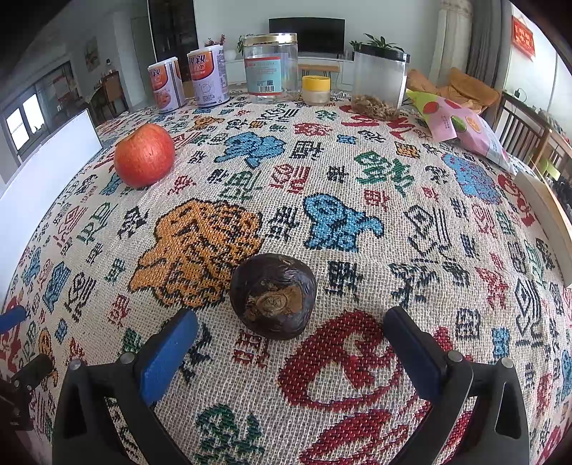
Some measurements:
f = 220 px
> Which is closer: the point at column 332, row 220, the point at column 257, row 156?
the point at column 332, row 220
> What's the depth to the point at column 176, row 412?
about 0.077 meters
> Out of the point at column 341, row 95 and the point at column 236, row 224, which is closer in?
the point at column 236, row 224
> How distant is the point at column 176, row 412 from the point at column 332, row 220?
about 0.153 meters
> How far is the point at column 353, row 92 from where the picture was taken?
about 0.274 meters
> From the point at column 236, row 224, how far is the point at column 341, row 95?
about 0.357 meters
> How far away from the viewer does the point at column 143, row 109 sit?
about 0.418 meters
